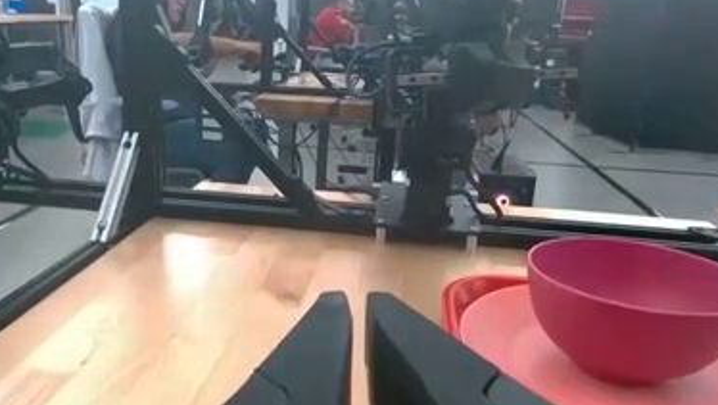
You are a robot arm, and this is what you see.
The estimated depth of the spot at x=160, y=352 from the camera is forty-six centimetres.
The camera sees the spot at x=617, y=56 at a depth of five hundred twenty centimetres.
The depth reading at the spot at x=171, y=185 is eighty centimetres.
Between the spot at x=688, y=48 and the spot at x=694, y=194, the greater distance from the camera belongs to the spot at x=688, y=48.
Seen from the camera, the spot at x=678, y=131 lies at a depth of five hundred four centimetres.
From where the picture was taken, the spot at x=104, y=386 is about forty-one centimetres away.
